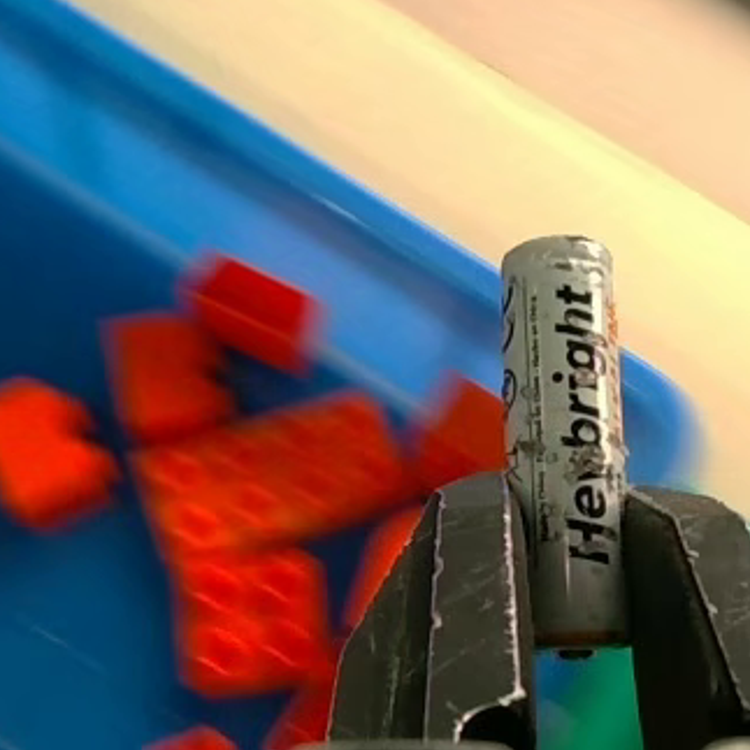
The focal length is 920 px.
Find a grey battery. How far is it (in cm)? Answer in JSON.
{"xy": [560, 430], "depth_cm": 11.2}
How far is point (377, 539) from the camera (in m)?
0.22
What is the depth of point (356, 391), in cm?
22.9
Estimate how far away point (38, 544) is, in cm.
21.9
